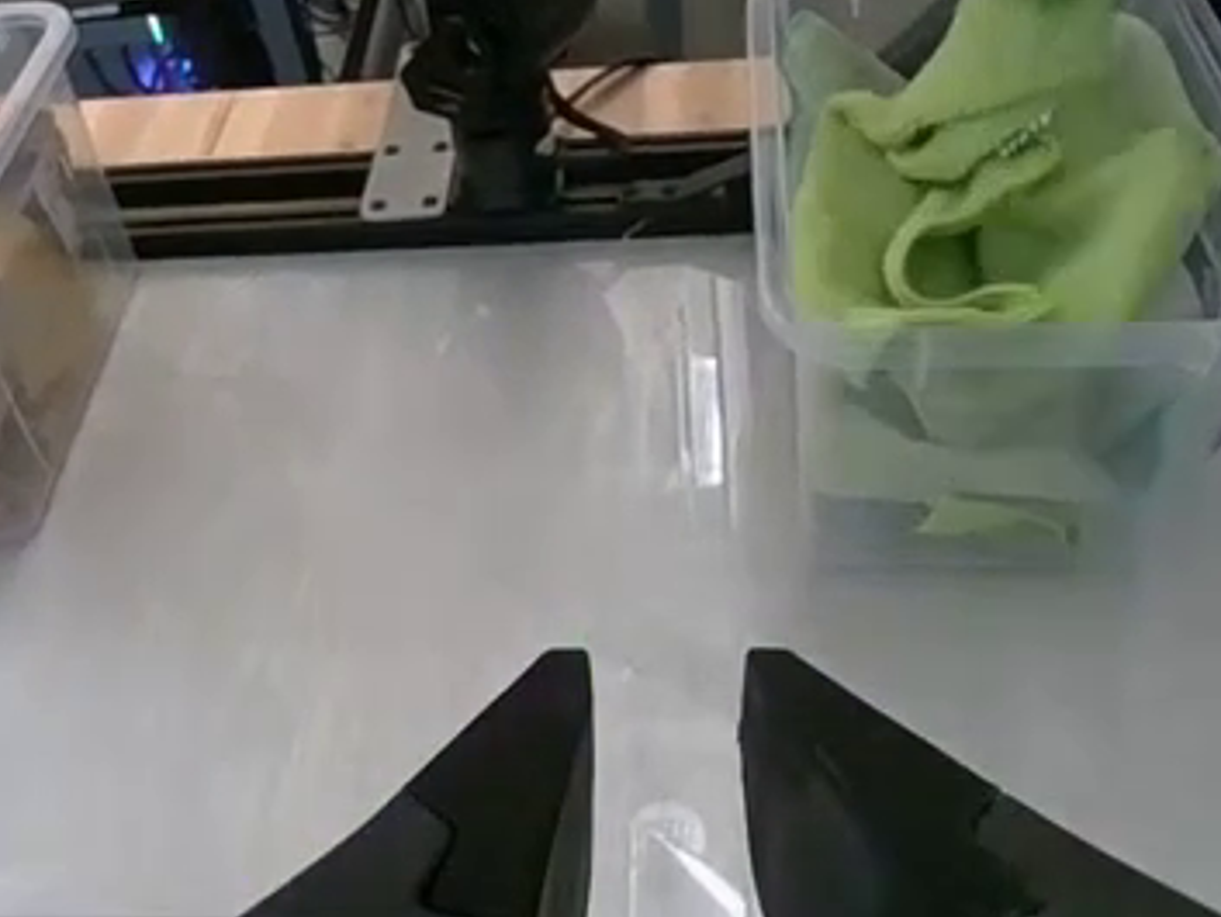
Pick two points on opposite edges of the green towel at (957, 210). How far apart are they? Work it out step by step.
True size ~ 14.3 cm
Edges: (794, 219), (1209, 198)
Size in the image = sqrt((1209 - 794)**2 + (219 - 198)**2) = 416 px
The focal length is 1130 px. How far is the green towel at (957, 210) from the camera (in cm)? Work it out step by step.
Distance from the camera = focal length * true size / size in the image = 1130 * 14.3 / 416 = 38.8 cm
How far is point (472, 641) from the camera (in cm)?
48.4
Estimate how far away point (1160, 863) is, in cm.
39.5
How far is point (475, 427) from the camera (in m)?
0.563
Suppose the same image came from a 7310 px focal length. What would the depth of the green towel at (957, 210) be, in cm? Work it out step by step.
Distance from the camera = focal length * true size / size in the image = 7310 * 14.3 / 416 = 251.3 cm
